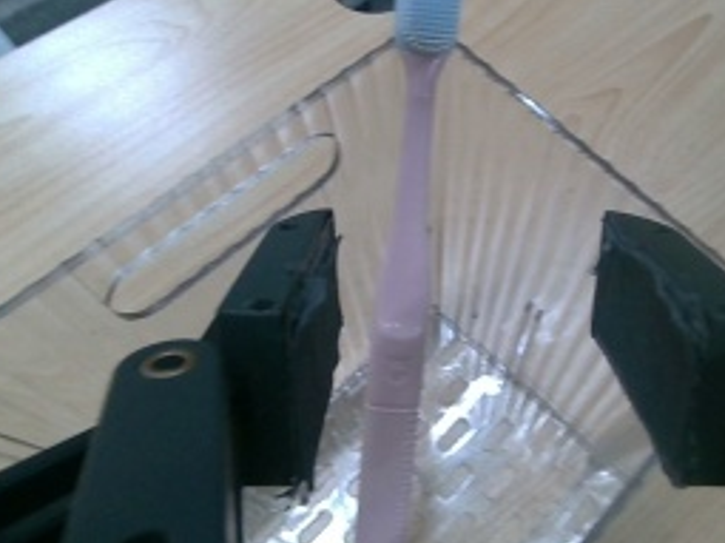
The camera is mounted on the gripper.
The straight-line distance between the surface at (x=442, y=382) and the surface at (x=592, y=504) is 6 cm.
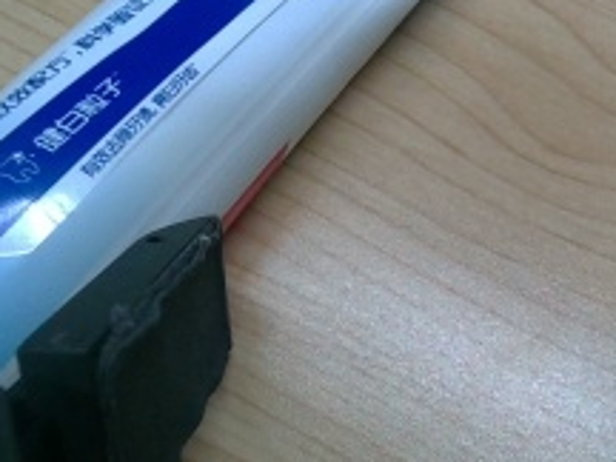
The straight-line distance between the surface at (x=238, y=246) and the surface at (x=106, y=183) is 3 cm.
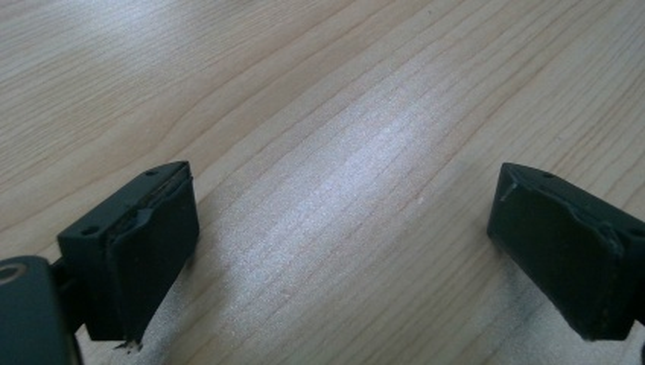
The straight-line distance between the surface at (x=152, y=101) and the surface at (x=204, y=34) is 4 cm.
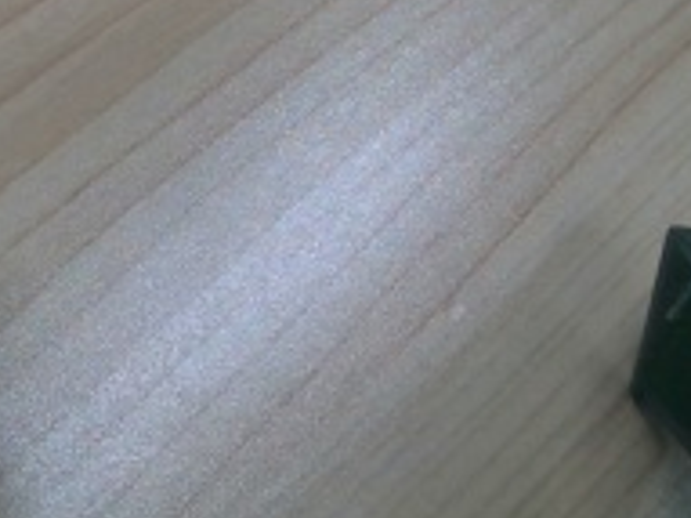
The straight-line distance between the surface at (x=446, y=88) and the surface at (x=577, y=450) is 6 cm.
